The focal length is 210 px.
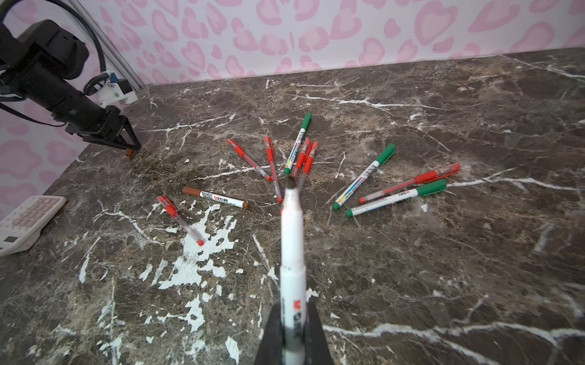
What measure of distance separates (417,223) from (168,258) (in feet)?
1.223

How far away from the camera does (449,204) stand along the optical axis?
10.81 inches

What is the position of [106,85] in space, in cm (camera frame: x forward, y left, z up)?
(44.0, 39.7, 19.7)

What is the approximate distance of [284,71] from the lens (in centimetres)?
57.9

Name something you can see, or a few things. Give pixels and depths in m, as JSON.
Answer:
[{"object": "uncapped white pen", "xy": [292, 240], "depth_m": 0.074}]

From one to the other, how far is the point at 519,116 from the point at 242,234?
46.8 cm

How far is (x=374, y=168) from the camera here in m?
0.321

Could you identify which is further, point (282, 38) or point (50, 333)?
point (282, 38)

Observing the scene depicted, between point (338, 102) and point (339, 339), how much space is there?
0.385 metres

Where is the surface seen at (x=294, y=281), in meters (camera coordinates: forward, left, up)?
(0.075, -0.001, -0.034)

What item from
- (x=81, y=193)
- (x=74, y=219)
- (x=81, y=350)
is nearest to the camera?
(x=81, y=350)

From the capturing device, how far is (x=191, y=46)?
58.9 centimetres

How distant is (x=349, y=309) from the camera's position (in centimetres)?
23.8

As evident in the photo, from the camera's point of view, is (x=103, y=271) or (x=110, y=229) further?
(x=110, y=229)

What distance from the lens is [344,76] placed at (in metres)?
0.478

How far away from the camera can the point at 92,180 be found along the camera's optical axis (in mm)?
480

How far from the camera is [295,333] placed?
2.89 inches

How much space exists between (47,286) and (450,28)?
2.870 feet
